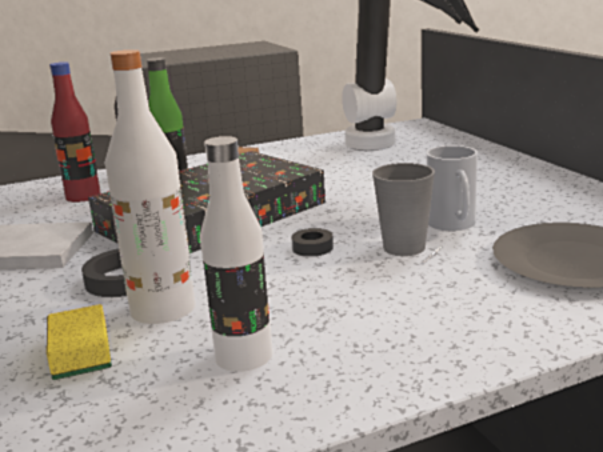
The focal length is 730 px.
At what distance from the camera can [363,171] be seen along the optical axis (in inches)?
52.38

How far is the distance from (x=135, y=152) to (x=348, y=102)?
29.56 inches

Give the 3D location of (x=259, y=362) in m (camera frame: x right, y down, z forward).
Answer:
(-0.042, 0.137, 0.739)

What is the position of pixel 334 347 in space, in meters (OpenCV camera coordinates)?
(0.035, 0.128, 0.766)

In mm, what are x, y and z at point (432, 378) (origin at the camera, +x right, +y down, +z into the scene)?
(127, 147, 700)

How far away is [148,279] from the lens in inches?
32.33

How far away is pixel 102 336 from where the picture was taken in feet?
2.484

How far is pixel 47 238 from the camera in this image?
3.484 feet

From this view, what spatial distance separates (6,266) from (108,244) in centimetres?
13.9

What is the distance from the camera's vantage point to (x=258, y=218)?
109.2 centimetres

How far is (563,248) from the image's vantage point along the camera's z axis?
0.947 metres

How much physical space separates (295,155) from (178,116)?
1.013 ft

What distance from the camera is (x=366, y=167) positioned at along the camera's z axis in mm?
1352

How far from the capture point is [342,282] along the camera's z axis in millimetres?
909

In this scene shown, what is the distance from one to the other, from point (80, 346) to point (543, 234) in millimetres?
612

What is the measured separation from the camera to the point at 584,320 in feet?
2.555

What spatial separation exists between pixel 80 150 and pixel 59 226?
184mm
